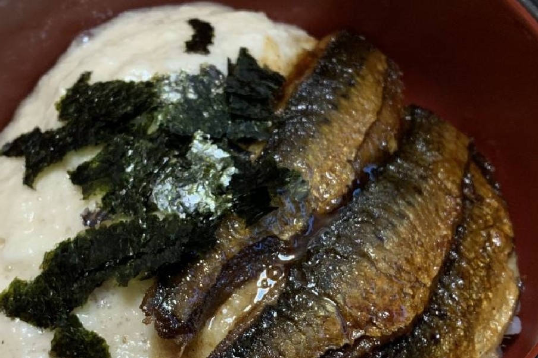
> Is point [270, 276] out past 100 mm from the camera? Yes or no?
yes
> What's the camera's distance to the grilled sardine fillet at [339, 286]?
192 mm
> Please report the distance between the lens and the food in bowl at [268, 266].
201 mm
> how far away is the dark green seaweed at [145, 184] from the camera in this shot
206 mm
